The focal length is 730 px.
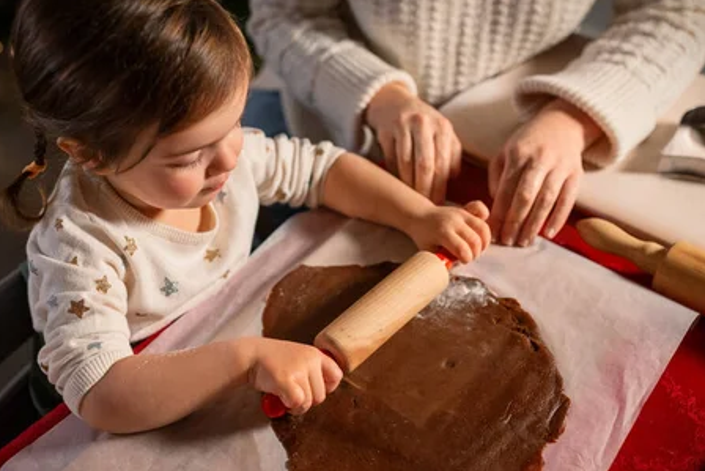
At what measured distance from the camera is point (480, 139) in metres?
0.97

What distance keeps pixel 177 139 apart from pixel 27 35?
0.49 ft

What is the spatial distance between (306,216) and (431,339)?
0.25 metres

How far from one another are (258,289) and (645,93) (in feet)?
1.79

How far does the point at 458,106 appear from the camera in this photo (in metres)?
1.02

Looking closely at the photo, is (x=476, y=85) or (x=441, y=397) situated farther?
(x=476, y=85)

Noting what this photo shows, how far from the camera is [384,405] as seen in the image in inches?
26.1

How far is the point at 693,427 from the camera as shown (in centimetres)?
67

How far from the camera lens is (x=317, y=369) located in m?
0.63

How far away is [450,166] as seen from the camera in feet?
2.97

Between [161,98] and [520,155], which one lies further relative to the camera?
[520,155]

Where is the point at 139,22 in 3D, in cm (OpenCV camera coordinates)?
(-17, -17, 59)

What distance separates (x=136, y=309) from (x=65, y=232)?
0.37ft

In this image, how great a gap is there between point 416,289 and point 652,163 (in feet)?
1.32

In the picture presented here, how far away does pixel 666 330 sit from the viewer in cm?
74

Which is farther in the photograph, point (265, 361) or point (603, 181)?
point (603, 181)

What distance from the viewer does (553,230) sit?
84cm

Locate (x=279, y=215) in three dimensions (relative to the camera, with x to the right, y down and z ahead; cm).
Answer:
(-10, -3, 104)

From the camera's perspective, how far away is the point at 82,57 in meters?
0.58

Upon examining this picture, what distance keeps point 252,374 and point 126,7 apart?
0.33 m

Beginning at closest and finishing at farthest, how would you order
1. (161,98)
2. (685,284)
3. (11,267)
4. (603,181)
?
(161,98), (685,284), (603,181), (11,267)

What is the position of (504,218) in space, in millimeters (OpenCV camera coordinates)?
(174, -20, 843)

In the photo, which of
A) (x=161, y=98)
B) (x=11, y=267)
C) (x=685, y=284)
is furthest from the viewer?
(x=11, y=267)
